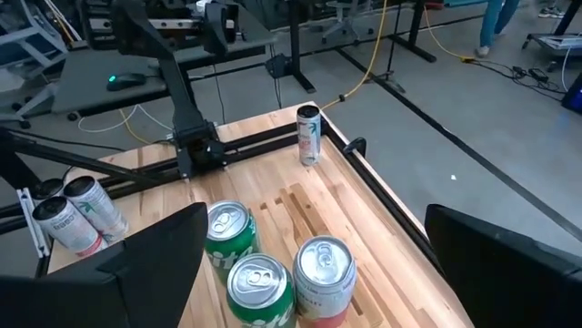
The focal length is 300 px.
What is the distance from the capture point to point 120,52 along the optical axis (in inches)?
13.02

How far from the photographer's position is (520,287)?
0.068 meters

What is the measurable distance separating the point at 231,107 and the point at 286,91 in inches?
21.07

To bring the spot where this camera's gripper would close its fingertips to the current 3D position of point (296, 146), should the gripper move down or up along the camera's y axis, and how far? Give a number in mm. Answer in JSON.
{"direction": "up", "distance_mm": 69}

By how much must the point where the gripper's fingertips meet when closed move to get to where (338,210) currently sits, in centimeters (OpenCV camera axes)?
(8.8, 9.2, 57.9)

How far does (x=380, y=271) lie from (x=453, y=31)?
3950 mm

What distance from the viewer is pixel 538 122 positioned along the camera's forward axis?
2285mm

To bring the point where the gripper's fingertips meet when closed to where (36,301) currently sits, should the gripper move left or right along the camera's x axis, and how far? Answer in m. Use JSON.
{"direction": "left", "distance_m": 0.048}

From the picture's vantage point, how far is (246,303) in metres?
0.260

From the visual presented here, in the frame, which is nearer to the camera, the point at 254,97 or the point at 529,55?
the point at 254,97

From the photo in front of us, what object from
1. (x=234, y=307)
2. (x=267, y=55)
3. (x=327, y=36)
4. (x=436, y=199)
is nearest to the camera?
(x=234, y=307)

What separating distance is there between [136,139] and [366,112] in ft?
6.044

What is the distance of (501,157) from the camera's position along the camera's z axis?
2.021 meters

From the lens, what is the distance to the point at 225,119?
240.2cm

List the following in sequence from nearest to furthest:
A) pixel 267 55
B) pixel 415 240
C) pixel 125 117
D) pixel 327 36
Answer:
pixel 415 240
pixel 125 117
pixel 267 55
pixel 327 36

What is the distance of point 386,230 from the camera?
64.4 centimetres

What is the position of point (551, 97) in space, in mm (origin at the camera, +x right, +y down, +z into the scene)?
(2210, -568, 2526)

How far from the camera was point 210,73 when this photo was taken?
9.915 feet

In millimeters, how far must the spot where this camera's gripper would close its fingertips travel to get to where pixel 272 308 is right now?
192

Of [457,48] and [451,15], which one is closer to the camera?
[457,48]

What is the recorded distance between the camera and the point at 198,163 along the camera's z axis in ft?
2.552

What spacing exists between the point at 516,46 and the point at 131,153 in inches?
156.86

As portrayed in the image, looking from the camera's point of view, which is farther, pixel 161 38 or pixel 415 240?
pixel 415 240

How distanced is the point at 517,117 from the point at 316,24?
2498 millimetres

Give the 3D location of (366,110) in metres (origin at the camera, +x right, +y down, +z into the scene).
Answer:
(0.581, -0.442, 2.468)

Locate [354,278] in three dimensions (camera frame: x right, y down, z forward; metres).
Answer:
(0.056, 0.112, 0.287)

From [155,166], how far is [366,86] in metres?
2.328
